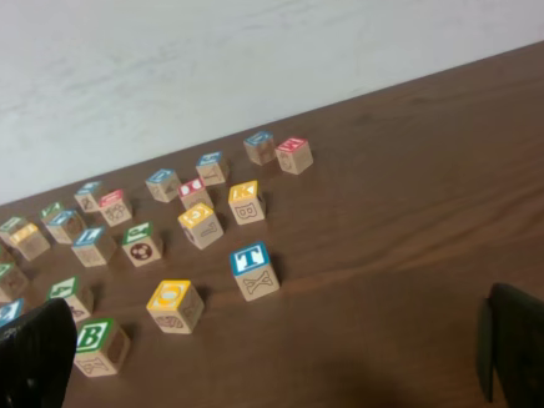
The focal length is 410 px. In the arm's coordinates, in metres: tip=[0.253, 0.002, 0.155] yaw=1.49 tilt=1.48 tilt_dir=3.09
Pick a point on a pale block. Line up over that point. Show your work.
Pale block: at (102, 340)
Where the gripper would land: below the picture
Error right in the picture ~ -0.174 m
Error up in the picture ~ 0.137 m
Picture right, in the arm's axes = (cos(yaw), sin(yaw)) = (cos(1.49), sin(1.49)) = (0.081, 0.997)
Picture up, in the arm's axes = (-sin(yaw), cos(yaw)) = (-0.997, 0.081)
Move = error right * picture right + error up * picture up = -0.174 * (0.081, 0.997) + 0.137 * (-0.997, 0.081) = (-0.151, -0.162) m
Target = tip + move = (0.253, 0.002) + (-0.151, -0.162) = (0.102, -0.160) m
Distance to move = sqrt((-0.151)**2 + (-0.162)**2) = 0.221 m
Lined up before moving (within 0.02 m)? 0.221 >= 0.02, so no
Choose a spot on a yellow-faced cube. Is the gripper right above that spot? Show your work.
Yellow-faced cube: at (175, 307)
Where the gripper would land: below the picture
Error right in the picture ~ -0.118 m
Error up in the picture ~ 0.154 m
Picture right, in the arm's axes = (cos(yaw), sin(yaw)) = (cos(1.49), sin(1.49)) = (0.081, 0.997)
Picture up, in the arm's axes = (-sin(yaw), cos(yaw)) = (-0.997, 0.081)
Move = error right * picture right + error up * picture up = -0.118 * (0.081, 0.997) + 0.154 * (-0.997, 0.081) = (-0.163, -0.105) m
Target = tip + move = (0.253, 0.002) + (-0.163, -0.105) = (0.090, -0.103) m
Distance to move = sqrt((-0.163)**2 + (-0.105)**2) = 0.194 m
Lined up (within 0.02 m)? 0.194 >= 0.02, so no
